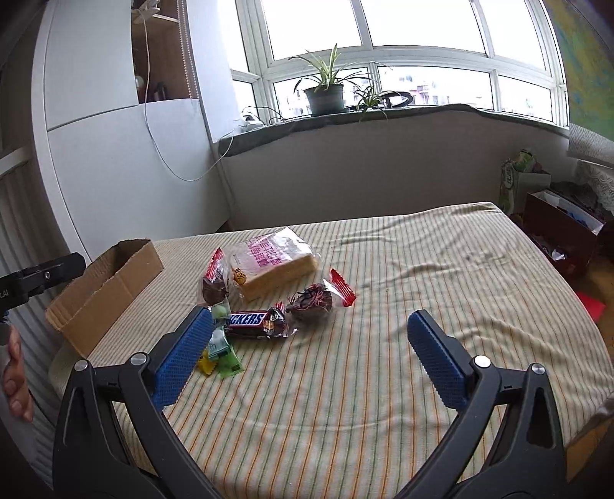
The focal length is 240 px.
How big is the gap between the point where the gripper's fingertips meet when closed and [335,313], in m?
0.12

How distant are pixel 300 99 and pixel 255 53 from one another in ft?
1.50

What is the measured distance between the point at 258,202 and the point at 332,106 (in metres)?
0.45

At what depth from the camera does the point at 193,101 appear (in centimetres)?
68.4

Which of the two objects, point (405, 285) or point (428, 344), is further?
point (405, 285)

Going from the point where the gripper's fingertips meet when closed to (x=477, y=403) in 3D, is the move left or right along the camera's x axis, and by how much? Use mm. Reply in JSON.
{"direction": "right", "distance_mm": 45}

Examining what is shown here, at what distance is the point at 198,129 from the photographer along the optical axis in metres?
0.74

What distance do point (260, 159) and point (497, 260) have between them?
2.542 ft

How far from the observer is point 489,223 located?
308 millimetres

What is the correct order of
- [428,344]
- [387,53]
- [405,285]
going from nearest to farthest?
[428,344]
[405,285]
[387,53]

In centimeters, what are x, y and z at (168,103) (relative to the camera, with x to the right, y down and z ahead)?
(-45.2, -45.2, 56.8)

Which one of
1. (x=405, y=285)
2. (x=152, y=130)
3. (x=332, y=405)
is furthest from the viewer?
(x=152, y=130)

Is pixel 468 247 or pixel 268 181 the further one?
pixel 268 181

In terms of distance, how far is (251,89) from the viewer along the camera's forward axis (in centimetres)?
125.4

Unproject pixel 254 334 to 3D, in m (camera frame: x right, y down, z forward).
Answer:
(-0.055, 0.093, 0.223)

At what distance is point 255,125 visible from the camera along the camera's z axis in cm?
101.3

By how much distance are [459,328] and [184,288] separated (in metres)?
0.37

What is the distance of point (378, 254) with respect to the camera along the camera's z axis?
0.32m

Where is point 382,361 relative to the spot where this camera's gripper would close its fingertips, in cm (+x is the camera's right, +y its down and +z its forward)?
(6.2, 6.5, 4.7)

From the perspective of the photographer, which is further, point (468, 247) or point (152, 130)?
point (152, 130)

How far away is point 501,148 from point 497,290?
2.413 feet

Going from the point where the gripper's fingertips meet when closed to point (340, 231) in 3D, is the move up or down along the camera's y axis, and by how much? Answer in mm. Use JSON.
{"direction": "up", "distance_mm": 56}

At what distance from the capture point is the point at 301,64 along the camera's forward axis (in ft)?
3.90

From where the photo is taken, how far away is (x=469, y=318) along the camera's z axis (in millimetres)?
185

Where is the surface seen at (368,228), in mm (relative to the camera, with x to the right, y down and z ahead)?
(100, -23, 381)

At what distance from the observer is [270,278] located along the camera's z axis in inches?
11.21

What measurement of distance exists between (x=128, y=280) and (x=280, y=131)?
2.134 ft
